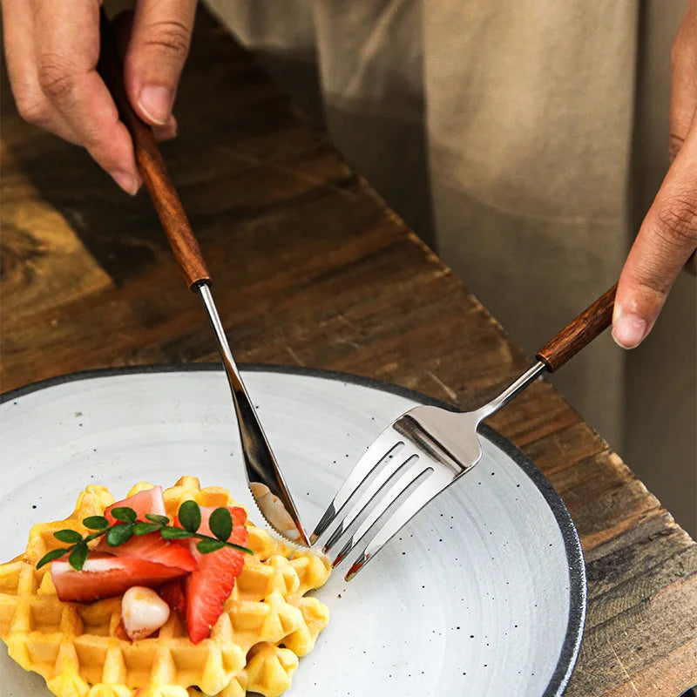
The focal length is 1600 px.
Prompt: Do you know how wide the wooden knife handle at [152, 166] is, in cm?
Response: 0.9

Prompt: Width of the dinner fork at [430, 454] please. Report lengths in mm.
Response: 26

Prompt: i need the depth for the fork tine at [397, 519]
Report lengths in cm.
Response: 49.9

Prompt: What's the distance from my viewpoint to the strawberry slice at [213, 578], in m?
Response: 0.466

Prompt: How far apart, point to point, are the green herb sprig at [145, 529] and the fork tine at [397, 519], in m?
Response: 0.084

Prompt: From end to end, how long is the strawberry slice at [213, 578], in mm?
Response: 41

